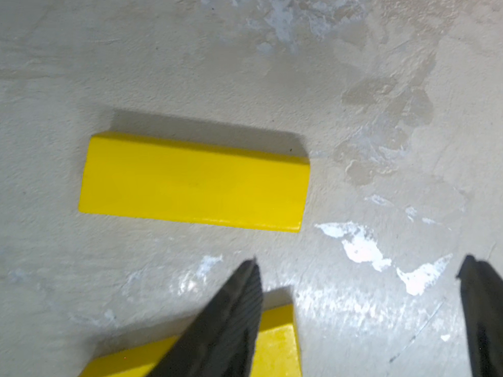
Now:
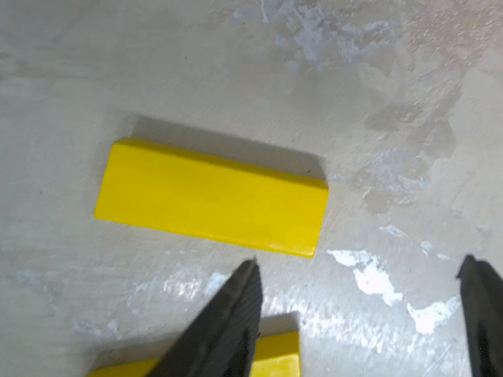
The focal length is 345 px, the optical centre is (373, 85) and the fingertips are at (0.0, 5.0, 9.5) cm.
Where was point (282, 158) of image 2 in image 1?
[262, 139]
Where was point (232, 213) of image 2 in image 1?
[216, 195]
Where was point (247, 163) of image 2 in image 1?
[229, 147]
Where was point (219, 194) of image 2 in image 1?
[203, 180]
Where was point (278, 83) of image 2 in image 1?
[252, 66]
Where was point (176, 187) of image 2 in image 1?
[159, 175]
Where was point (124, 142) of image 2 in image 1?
[104, 136]
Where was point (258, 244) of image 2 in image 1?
[246, 224]
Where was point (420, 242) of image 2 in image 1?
[404, 209]
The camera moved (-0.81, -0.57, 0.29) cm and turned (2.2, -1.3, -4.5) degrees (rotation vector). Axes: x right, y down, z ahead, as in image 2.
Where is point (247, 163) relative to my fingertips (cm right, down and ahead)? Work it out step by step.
In image 1: (229, 147)
Lens distortion: small
With the camera's turn undone = (229, 147) rotated by (-2.2, 1.3, 4.5) degrees = (232, 149)
Shift in x = 232 - 247 = -15 px
Pixels from centre = 232 - 373 = -141 px
Depth = (focal length * move right - pixels from centre * move ahead) / shift = (345 * (-0.81) - (-141) * 0.29) / (-15) = (-279.45 - (-40.89)) / (-15) = -238.56 / (-15) = 15.9 cm
Right of the camera ≈ -5.8 cm
Down from the camera ≈ 3.4 cm
From the fingertips = (right, down, depth) - fingertips = (-5.8, 3.4, 15.9) - (0.0, 5.0, 9.5) = (-5.8, -1.6, 6.4) cm
Between the fingers? no
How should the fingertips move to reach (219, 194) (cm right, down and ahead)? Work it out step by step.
In image 1: (203, 180)
Lens distortion: small
With the camera's turn undone = (203, 180) rotated by (-2.2, 1.3, 4.5) degrees = (203, 180)
Shift in x = 203 - 219 = -16 px
Pixels from centre = 203 - 373 = -170 px
Depth = (focal length * move right - pixels from centre * move ahead) / shift = (345 * (-0.81) - (-170) * 0.29) / (-16) = (-279.45 - (-49.3)) / (-16) = -230.15 / (-16) = 14.4 cm
Right of the camera ≈ -6.4 cm
Down from the camera ≈ 4.3 cm
From the fingertips = (right, down, depth) - fingertips = (-6.4, 4.3, 14.4) - (0.0, 5.0, 9.5) = (-6.4, -0.7, 4.9) cm
Between the fingers? no
